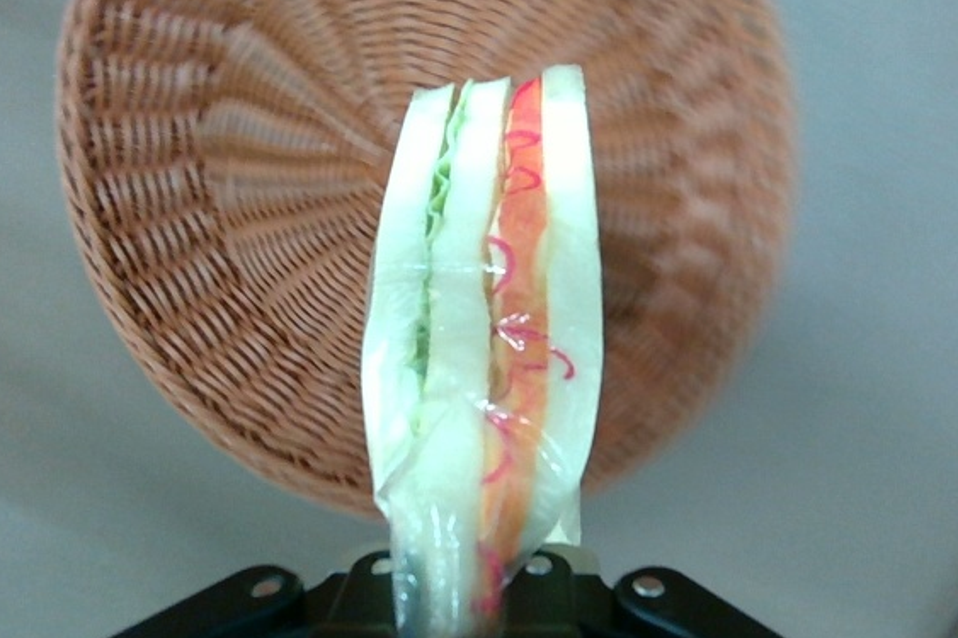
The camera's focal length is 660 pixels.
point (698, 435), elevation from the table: 0.000 m
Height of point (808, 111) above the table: 0.000 m
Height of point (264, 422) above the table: 0.045 m
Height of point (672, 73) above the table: 0.022 m
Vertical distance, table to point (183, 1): 0.034 m
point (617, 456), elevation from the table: 0.057 m
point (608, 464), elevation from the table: 0.057 m
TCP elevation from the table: 0.158 m
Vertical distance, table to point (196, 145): 0.017 m
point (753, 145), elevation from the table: 0.057 m
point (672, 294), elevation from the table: 0.030 m
